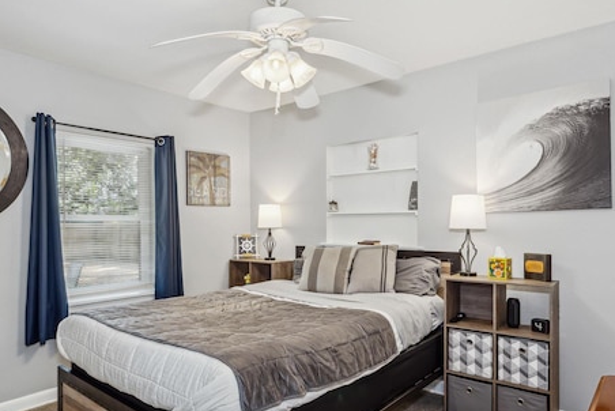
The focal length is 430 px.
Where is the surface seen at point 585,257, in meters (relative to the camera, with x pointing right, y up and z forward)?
(1.80, -0.34, 2.75)

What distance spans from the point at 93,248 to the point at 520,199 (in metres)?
3.38

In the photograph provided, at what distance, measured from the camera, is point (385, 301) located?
2842mm

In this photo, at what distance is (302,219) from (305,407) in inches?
104

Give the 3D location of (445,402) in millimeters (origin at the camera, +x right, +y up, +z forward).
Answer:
(948, -1349, 2872)

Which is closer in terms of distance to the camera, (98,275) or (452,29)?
(452,29)

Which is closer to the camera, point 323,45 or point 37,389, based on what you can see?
point 323,45

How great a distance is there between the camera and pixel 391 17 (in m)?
2.66

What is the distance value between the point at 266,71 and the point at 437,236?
1.95 metres

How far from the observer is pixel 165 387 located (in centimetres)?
176

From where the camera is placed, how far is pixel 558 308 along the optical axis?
2.74 m

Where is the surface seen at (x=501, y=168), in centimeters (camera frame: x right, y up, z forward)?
(139, 26, 309)

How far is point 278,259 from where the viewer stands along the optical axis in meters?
4.57

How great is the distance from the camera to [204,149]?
14.7ft

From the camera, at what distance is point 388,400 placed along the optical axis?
2447 millimetres

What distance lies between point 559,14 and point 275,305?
251 cm

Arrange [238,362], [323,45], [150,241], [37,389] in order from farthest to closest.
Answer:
[150,241]
[37,389]
[323,45]
[238,362]

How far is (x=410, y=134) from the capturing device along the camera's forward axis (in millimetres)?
3627

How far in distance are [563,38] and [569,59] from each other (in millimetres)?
145

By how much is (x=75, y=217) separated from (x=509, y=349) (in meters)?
3.37

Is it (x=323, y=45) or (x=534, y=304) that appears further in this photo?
(x=534, y=304)

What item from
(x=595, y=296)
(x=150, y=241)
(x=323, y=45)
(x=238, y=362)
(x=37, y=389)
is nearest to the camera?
(x=238, y=362)

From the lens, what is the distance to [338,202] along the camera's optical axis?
4.19 metres
